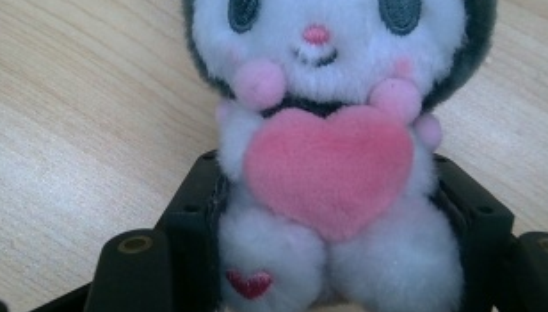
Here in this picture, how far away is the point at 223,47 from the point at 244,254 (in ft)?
0.121

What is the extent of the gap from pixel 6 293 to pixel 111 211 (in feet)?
0.143

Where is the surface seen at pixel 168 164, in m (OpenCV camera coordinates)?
(-0.036, 0.003, 0.135)

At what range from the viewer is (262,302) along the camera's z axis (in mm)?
61

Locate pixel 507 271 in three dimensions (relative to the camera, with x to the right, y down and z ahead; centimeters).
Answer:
(4.2, 2.1, 6.7)

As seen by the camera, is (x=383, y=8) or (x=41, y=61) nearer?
(x=383, y=8)

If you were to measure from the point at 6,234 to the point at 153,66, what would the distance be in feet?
0.247

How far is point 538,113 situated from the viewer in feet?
0.445

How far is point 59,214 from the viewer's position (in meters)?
0.133

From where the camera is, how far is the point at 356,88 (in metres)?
0.066

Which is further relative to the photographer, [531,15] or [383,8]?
[531,15]

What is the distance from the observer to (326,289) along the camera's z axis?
65mm

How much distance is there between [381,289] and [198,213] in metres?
0.033

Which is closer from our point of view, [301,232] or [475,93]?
[301,232]

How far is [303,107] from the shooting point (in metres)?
0.068

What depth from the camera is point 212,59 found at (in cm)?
7.3

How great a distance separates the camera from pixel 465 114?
13.6 centimetres
